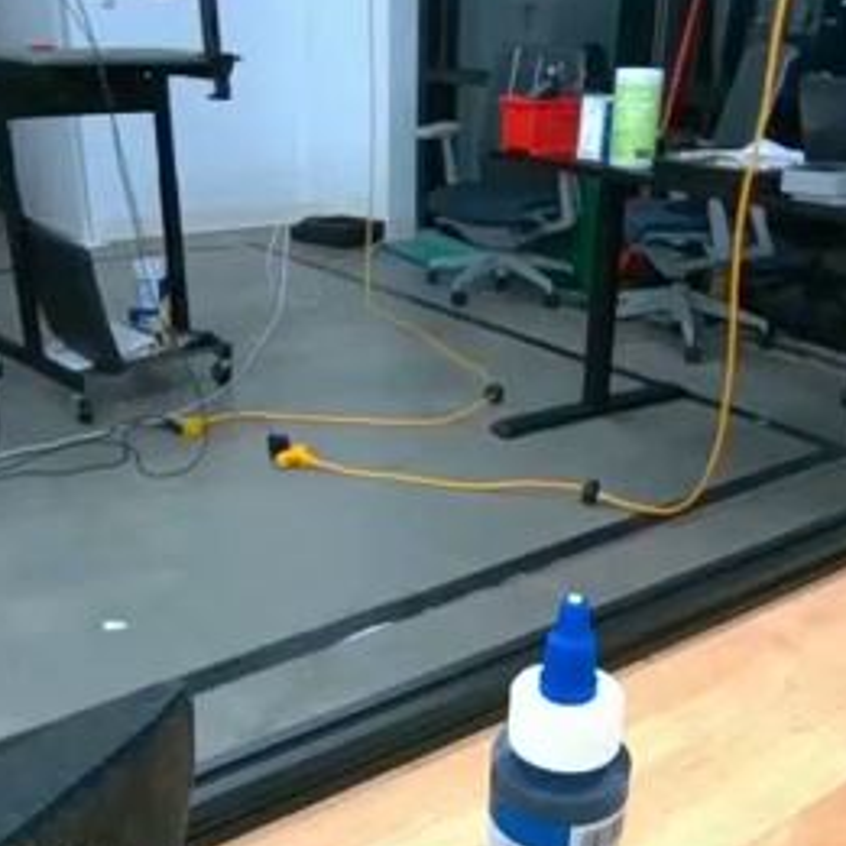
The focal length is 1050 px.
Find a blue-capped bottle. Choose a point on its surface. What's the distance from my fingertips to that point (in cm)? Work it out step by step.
Where the fingertips would meet: pixel (554, 736), depth ≈ 11.0 cm
Blue-capped bottle: pixel (559, 756), depth ≈ 24.4 cm
Ahead = object depth − fingertip depth = 24.4 − 11.0 = 13.4 cm
Right of the fingertips ≈ 1.4 cm
Down from the fingertips ≈ 2.8 cm
Distance = √(ahead² + right² + down²) = √(13.4² + 1.4² + 2.8²) = 13.8 cm
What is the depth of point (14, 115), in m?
2.716
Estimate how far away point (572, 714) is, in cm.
24.3
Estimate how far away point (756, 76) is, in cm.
280.1
